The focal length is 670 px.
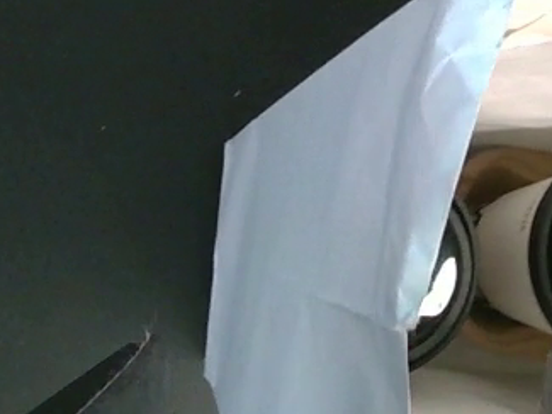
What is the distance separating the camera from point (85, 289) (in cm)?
33.8

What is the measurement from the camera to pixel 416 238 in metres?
0.097

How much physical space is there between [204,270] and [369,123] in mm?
234

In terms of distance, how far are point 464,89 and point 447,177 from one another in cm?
1.4

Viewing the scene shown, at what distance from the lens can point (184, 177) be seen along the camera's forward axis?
0.350m

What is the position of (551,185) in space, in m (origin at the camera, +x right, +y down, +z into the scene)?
(0.112, -0.008, 0.261)

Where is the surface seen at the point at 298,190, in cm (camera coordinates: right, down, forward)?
(0.6, -0.4, 17.7)

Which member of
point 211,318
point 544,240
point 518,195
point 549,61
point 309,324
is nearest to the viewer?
point 309,324

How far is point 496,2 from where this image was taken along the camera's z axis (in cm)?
9.7

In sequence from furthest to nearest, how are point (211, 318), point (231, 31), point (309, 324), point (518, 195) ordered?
point (231, 31), point (211, 318), point (518, 195), point (309, 324)

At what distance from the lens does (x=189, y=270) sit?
34.7 centimetres

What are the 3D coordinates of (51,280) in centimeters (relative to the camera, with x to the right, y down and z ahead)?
(-10.6, 3.4, 33.5)

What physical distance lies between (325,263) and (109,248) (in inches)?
8.64

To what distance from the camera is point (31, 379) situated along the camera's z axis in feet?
1.083

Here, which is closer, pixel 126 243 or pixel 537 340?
pixel 537 340

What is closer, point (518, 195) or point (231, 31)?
point (518, 195)

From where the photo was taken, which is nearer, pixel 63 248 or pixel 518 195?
pixel 518 195

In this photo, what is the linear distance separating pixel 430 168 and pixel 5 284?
0.921 feet

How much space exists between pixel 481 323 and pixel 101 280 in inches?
7.26

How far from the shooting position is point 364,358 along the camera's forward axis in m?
0.111

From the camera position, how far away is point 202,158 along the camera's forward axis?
35.2 cm

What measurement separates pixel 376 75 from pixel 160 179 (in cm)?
23.4

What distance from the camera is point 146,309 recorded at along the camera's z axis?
0.342 metres
